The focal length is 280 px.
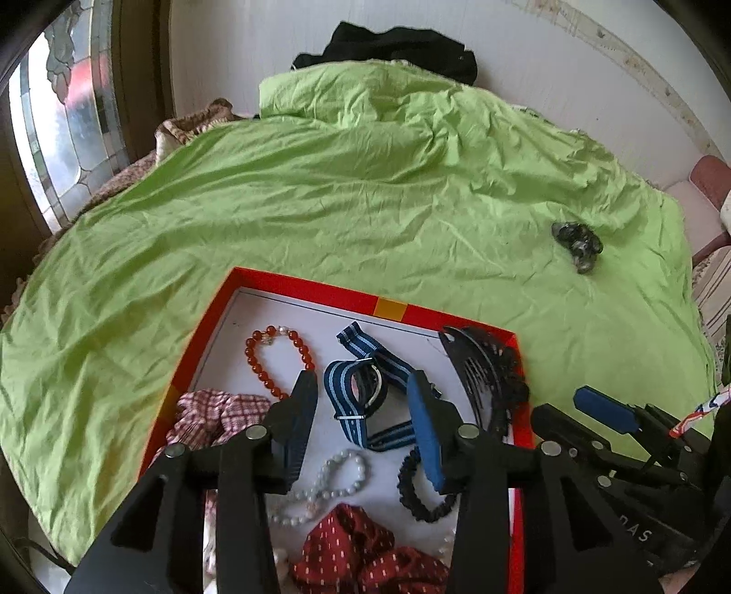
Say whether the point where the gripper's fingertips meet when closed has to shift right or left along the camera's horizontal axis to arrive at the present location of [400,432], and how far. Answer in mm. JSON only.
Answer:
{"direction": "right", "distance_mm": 26}

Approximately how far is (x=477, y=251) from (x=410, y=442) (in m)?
0.252

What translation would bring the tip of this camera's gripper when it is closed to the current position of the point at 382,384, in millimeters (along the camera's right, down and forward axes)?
(12, 17, 47)

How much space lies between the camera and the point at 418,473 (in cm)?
16.7

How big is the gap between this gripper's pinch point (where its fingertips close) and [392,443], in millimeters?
77

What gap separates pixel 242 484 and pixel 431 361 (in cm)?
19.3

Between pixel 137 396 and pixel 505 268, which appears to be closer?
pixel 137 396

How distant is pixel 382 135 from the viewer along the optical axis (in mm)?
388

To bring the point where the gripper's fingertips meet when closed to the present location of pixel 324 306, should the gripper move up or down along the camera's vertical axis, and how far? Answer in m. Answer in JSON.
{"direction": "up", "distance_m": 0.034}

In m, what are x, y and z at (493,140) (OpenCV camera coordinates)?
(0.225, -0.287, 0.390)

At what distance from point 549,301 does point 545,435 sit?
24.1 centimetres

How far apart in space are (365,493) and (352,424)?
0.050 metres

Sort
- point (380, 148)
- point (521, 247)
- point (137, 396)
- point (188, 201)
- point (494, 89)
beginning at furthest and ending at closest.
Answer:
1. point (494, 89)
2. point (380, 148)
3. point (521, 247)
4. point (188, 201)
5. point (137, 396)

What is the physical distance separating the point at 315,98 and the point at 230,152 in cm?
19.8

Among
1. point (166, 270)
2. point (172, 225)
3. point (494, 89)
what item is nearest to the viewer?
point (166, 270)

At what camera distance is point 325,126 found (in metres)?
0.434

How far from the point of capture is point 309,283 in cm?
22.7

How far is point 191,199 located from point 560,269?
0.548 metres

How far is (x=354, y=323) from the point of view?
22.9 cm

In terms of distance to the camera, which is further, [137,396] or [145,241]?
[145,241]

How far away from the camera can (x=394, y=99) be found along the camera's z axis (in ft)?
1.363

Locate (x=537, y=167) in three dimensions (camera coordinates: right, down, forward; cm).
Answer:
(31.2, -24.7, 38.8)

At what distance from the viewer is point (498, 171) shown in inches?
16.15

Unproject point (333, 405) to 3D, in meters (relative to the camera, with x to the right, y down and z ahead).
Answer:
(-0.020, 0.065, 0.173)

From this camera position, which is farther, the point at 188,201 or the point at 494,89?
the point at 494,89

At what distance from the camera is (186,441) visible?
4.98 inches

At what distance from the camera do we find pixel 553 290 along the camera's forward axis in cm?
31.8
